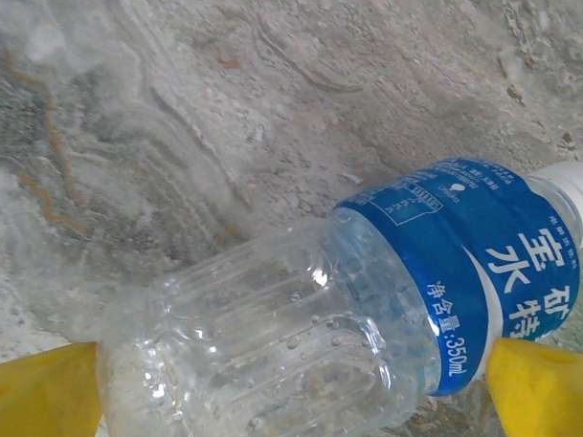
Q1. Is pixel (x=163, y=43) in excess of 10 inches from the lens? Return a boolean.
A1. False

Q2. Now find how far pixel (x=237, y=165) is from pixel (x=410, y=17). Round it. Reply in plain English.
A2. 4 inches

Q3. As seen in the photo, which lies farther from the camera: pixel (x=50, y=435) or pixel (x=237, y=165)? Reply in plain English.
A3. Pixel (x=237, y=165) is deeper.

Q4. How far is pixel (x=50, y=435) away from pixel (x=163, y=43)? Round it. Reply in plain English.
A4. I'd say 5 inches.

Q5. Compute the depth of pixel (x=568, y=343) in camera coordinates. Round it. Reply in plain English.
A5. About 7 inches from the camera.

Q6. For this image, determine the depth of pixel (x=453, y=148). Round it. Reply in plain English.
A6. Roughly 7 inches.

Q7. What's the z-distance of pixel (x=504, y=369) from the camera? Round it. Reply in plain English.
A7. It's 3 inches away.

